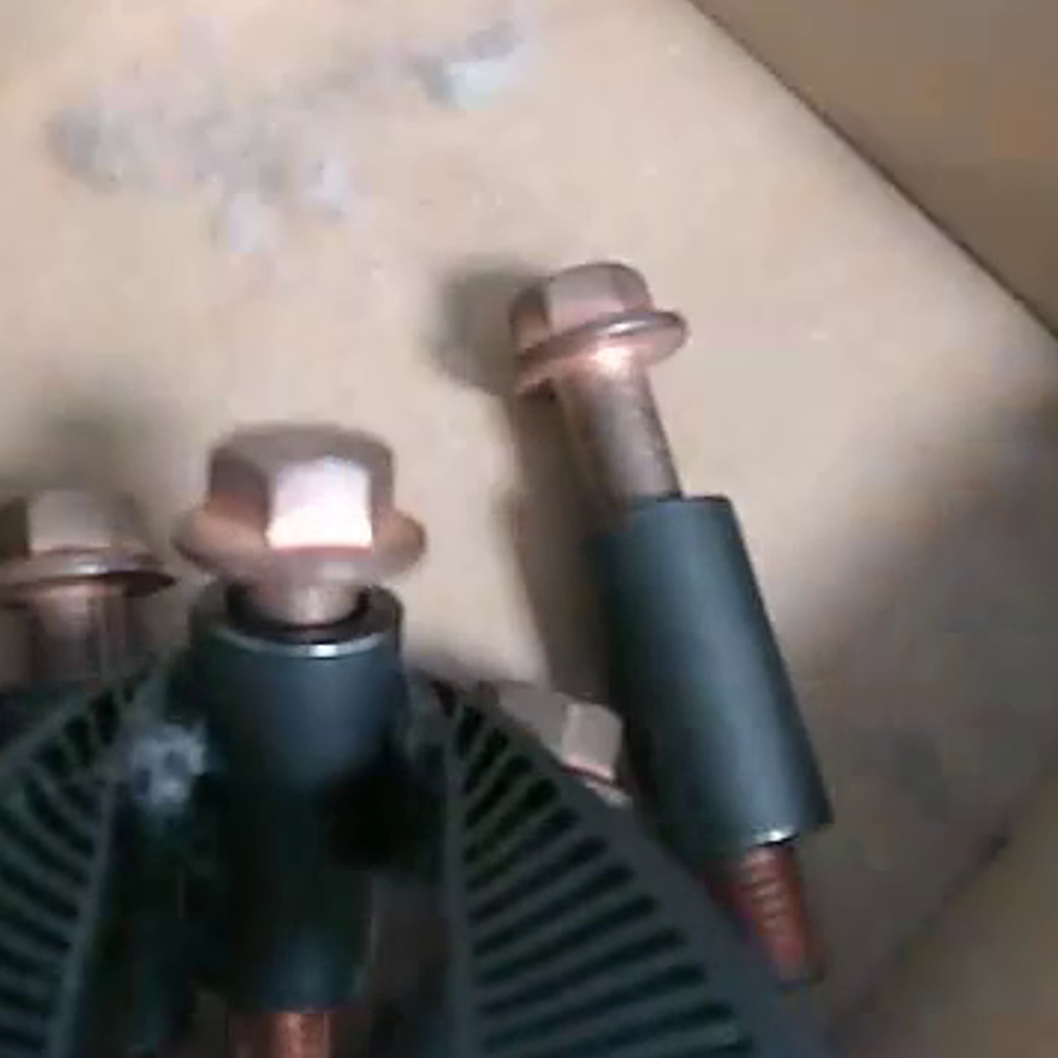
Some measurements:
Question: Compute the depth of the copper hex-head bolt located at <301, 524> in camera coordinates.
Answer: ~10.2 centimetres

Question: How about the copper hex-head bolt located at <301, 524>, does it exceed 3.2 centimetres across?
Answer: no

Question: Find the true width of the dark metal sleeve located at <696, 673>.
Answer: ~1.7 centimetres

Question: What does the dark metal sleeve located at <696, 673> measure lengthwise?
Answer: ~3.5 centimetres

